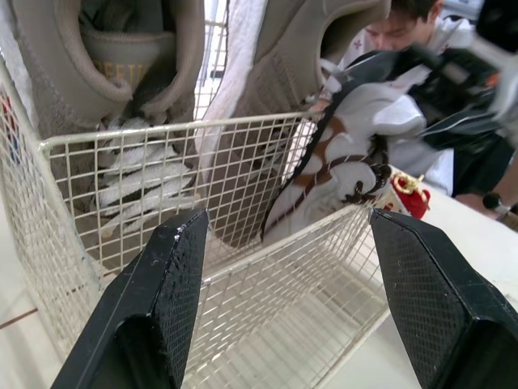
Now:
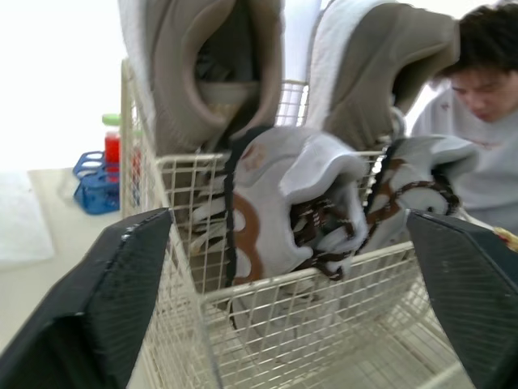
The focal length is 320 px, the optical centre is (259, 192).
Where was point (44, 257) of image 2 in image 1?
out of view
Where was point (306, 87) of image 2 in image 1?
[223, 30]
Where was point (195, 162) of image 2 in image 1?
[95, 142]
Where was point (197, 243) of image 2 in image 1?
[108, 228]
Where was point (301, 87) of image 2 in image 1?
[217, 28]
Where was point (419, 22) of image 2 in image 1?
out of view
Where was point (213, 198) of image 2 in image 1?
[124, 176]
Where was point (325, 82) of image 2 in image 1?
[248, 28]
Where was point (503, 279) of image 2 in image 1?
on the gripper
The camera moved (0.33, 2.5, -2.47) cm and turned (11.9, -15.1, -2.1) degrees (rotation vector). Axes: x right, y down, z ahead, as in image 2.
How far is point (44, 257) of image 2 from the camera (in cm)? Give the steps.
Match in image 1: out of view, so can't triangulate
Depth by eye ~ 36.5 cm
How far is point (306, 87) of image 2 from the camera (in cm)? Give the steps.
Match in image 1: (223, 30)
Lens distortion: small
Without the rotation = (223, 30) rotated by (-11.9, 15.1, 2.1) degrees = (312, 106)
Shift in y = 106 - 87 = 19 px
Pixels from centre = 106 - 192 = -86 px
Depth = (focal length * move down - pixels from centre * move ahead) / shift = (320 * 2.5 - (-86) * (-2.47)) / 19 = (800 - 212.42) / 19 = 587.58 / 19 = 30.9 cm
